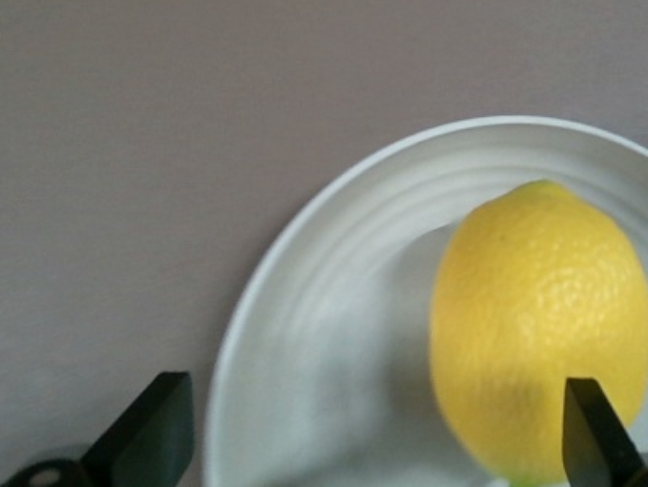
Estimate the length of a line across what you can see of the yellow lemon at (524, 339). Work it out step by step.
Physical span ≈ 7.1 cm
Opposite edges: (441, 411), (633, 247)
Apparent span = √((633 - 441)² + (411 - 247)²) = 253 px
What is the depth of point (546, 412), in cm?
15.8
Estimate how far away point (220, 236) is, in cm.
21.1
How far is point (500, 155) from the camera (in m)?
0.215
